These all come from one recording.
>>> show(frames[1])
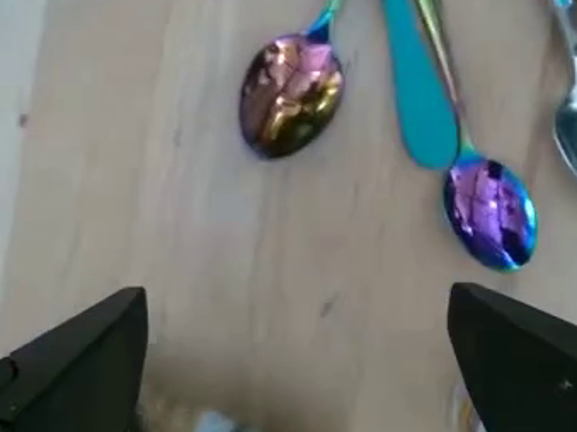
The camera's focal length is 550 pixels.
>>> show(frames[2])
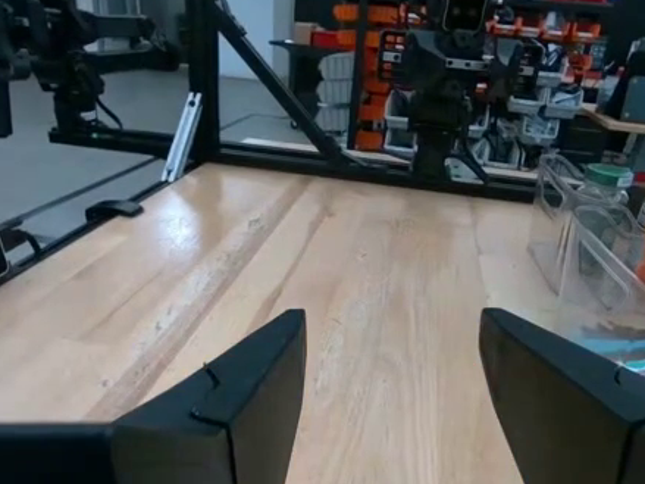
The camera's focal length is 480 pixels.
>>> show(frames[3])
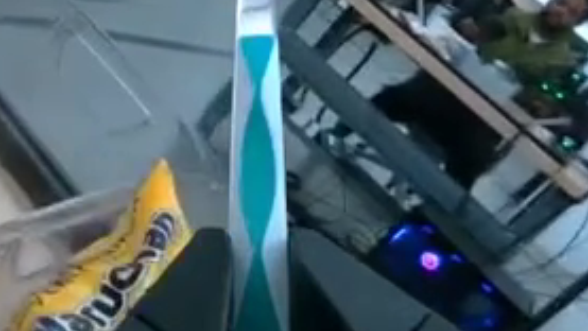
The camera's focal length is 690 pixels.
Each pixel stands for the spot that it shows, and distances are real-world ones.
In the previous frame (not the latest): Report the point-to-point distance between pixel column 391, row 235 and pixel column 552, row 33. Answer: The vector from pixel column 391, row 235 to pixel column 552, row 33 has a length of 80.1 inches.
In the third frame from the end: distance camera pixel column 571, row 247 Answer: Measured from the camera, pixel column 571, row 247 is 8.4 inches away.
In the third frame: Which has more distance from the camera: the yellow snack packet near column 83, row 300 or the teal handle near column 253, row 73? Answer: Between the teal handle near column 253, row 73 and the yellow snack packet near column 83, row 300, the greater distance from the camera belongs to the yellow snack packet.
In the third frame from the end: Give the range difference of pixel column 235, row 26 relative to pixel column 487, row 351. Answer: From the camera, pixel column 235, row 26 is more distant than pixel column 487, row 351 by 4.2 inches.
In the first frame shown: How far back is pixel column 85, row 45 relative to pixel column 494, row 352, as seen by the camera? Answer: The additional distance from the camera to pixel column 85, row 45, beyond pixel column 494, row 352, is 4.2 inches.
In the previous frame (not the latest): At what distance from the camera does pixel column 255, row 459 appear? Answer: Pixel column 255, row 459 sits 2.7 inches from the camera.
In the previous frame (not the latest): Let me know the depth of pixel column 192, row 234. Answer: The depth of pixel column 192, row 234 is 21.0 inches.
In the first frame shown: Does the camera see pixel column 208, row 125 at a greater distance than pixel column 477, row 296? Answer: yes
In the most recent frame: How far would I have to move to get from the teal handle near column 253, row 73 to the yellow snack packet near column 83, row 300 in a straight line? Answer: The teal handle near column 253, row 73 and the yellow snack packet near column 83, row 300 are 5.4 inches apart.
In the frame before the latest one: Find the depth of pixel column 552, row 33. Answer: Pixel column 552, row 33 has a depth from the camera of 82.2 inches.
